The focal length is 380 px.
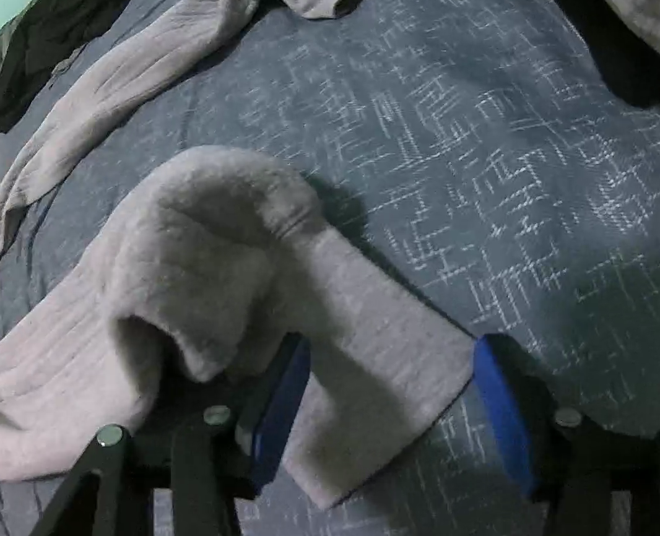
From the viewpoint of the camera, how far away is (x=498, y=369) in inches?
3.54

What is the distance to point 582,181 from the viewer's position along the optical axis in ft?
0.356

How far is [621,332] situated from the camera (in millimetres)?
89

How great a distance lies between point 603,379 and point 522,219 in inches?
2.36

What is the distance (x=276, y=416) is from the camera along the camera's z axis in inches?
3.60

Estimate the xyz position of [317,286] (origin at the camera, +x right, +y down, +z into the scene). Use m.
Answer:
(-0.005, 0.007, 0.142)

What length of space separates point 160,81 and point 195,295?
0.245 metres

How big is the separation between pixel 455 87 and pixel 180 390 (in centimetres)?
18.2

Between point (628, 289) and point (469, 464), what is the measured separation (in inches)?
2.91

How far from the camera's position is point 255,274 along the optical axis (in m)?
0.145

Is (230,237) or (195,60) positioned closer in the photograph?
(230,237)

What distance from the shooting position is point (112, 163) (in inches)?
11.47

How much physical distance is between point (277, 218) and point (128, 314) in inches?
2.63

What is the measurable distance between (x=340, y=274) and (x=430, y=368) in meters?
0.047

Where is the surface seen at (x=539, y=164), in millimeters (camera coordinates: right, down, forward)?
(74, -37, 119)

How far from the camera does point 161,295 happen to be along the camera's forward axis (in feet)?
0.399

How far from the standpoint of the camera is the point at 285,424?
98mm

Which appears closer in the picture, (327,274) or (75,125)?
(327,274)

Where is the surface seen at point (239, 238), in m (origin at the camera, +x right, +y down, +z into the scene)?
(-0.035, -0.011, 0.145)

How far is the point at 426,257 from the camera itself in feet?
0.432

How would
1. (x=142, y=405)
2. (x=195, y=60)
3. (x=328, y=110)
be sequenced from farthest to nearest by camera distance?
(x=195, y=60) > (x=328, y=110) > (x=142, y=405)

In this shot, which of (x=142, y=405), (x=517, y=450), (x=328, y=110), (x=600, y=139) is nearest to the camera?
(x=517, y=450)

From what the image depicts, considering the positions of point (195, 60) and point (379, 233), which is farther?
point (195, 60)
